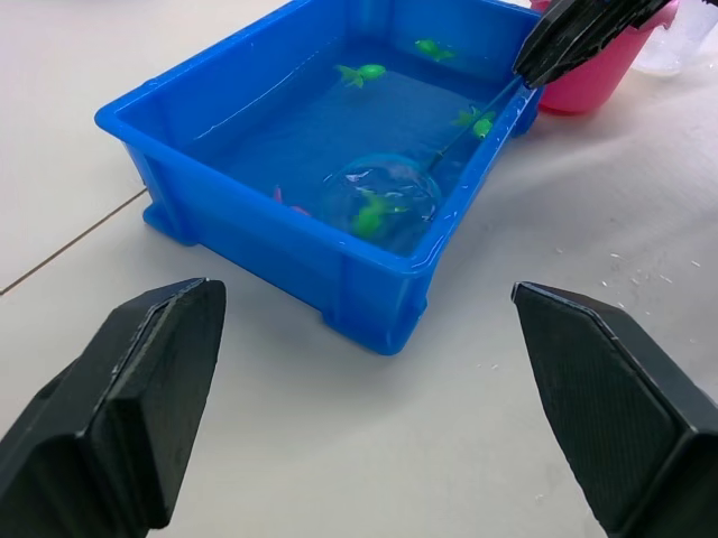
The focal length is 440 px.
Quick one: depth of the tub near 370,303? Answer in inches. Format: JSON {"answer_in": 8.4}
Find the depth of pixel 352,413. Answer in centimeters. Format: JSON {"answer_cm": 22.3}
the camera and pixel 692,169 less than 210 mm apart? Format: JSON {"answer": false}
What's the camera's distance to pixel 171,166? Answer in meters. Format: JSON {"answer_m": 0.207}
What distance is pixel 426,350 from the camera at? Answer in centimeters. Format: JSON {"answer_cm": 24.4}
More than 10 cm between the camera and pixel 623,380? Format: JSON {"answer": false}
